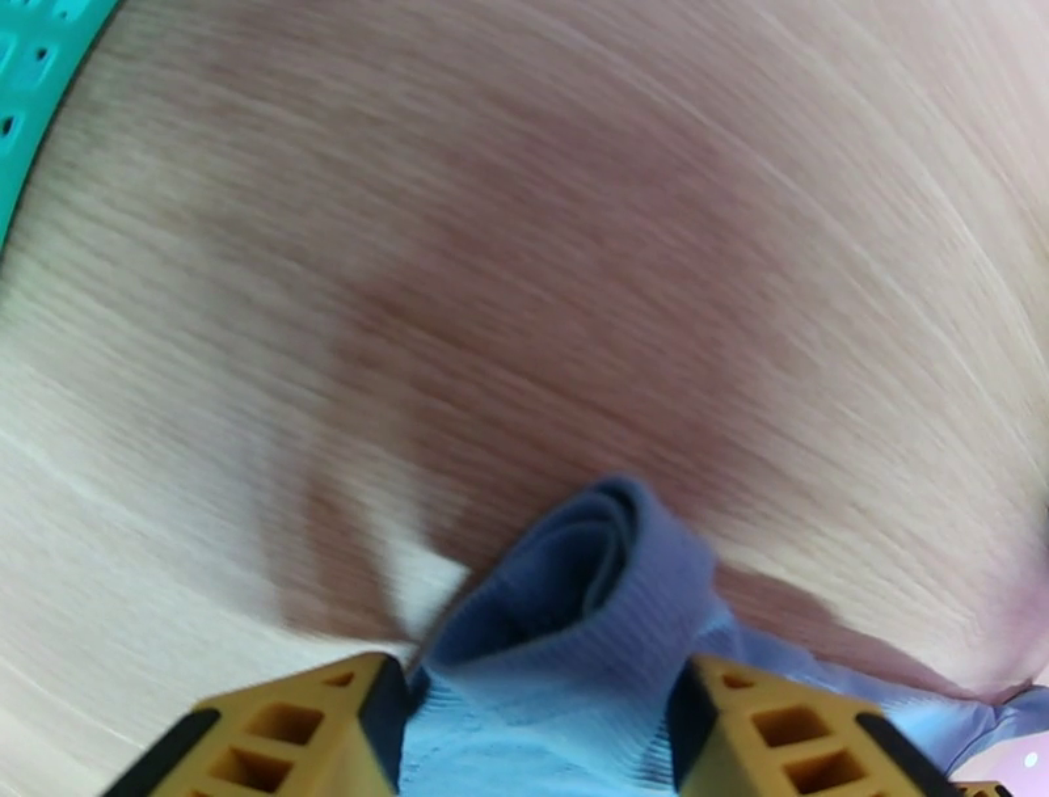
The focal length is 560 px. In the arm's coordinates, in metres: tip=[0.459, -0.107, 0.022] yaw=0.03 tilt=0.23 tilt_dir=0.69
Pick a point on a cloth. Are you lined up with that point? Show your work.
Cloth: at (544, 682)
Going straight down, the gripper lands at: (543, 680)
Offset right in the picture ≈ -0.001 m
Offset up in the picture ≈ 0.006 m
Picture right, in the arm's axes = (cos(yaw), sin(yaw)) = (cos(0.03), sin(0.03)) = (1.000, 0.030)
Picture up, in the arm's axes = (-sin(yaw), cos(yaw)) = (-0.030, 1.000)
Move = offset right · picture right + offset up · picture up = -0.001 · (1.000, 0.030) + 0.006 · (-0.030, 1.000) = (-0.001, 0.006) m
Target = tip + move = (0.459, -0.107) + (-0.001, 0.006) = (0.458, -0.101) m
Length of the move = √((-0.001)² + 0.006²) = 0.006 m
Lined up (within 0.02 m)? 0.006 < 0.02, so yes
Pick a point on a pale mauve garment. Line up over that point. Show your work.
Pale mauve garment: at (362, 275)
Going straight down, the gripper lands at: (543, 680)
Offset right in the picture ≈ -0.025 m
Offset up in the picture ≈ 0.069 m
Picture right, in the arm's axes = (cos(yaw), sin(yaw)) = (cos(0.03), sin(0.03)) = (1.000, 0.030)
Picture up, in the arm's axes = (-sin(yaw), cos(yaw)) = (-0.030, 1.000)
Move = offset right · picture right + offset up · picture up = -0.025 · (1.000, 0.030) + 0.069 · (-0.030, 1.000) = (-0.027, 0.068) m
Target = tip + move = (0.459, -0.107) + (-0.027, 0.068) = (0.432, -0.039) m
Length of the move = √((-0.027)² + 0.068²) = 0.073 m
Already lined up (within 0.02 m)? 0.073 ≥ 0.02, so no
